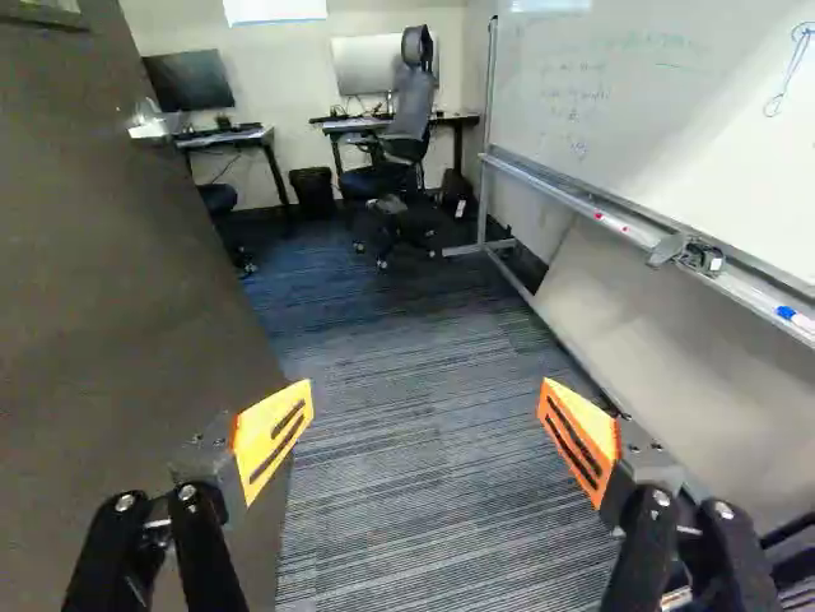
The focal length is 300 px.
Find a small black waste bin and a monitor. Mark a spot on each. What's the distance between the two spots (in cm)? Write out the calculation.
Small black waste bin: pixel (310, 181), depth ≈ 267.4 cm
Monitor: pixel (187, 79), depth ≈ 215.1 cm
Offset across the image ≈ 88.9 cm
Depth offset = 267.4 - 215.1 = 52.3 cm
Distance = √(offset across the image² + depth offset²) = √(88.9² + 52.3²) = 103.1 cm
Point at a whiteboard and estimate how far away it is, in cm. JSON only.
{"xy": [675, 105], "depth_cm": 70.2}
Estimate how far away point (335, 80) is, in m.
2.447
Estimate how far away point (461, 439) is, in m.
1.105
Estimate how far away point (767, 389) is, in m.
0.723
